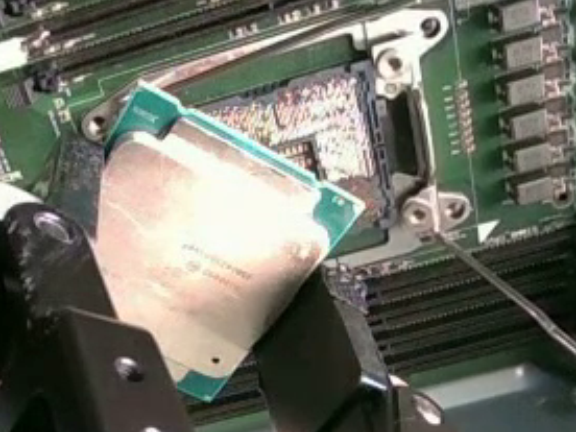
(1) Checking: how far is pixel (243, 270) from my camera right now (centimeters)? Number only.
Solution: 14.6
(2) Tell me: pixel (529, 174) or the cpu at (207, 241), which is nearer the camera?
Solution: cpu at (207, 241)
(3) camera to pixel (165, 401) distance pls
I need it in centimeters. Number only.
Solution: 8.6
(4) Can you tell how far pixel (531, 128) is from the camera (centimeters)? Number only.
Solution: 24.7
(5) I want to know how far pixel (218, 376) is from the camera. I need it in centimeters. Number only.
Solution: 15.6
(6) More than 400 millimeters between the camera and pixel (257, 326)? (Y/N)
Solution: N
